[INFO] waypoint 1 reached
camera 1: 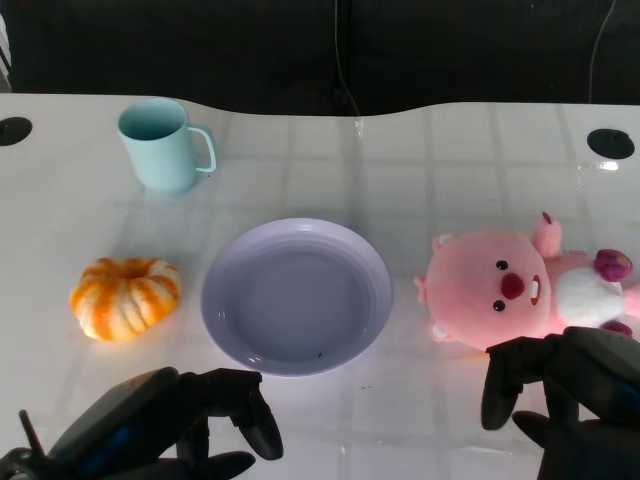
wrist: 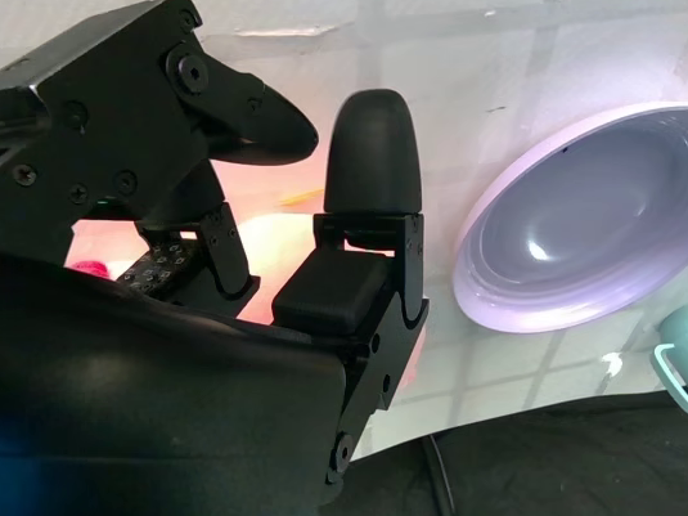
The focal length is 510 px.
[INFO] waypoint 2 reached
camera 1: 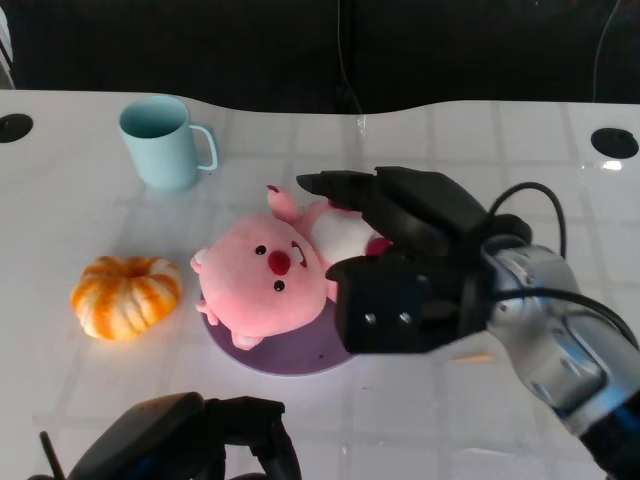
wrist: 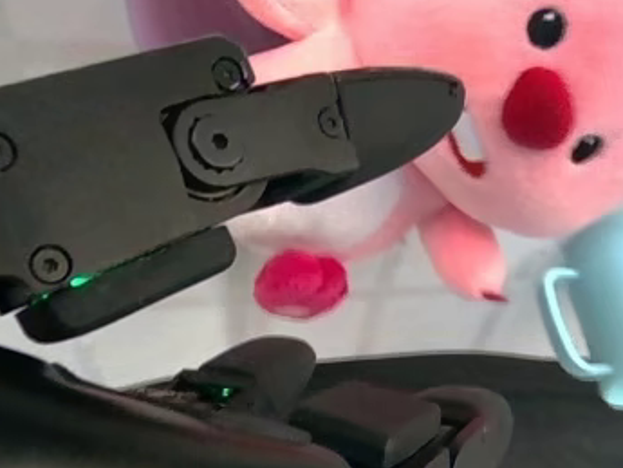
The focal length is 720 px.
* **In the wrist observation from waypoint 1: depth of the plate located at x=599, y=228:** 34.0 cm
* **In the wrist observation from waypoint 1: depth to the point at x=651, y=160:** 29.9 cm
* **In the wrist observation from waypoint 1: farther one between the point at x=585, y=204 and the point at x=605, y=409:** The point at x=605, y=409
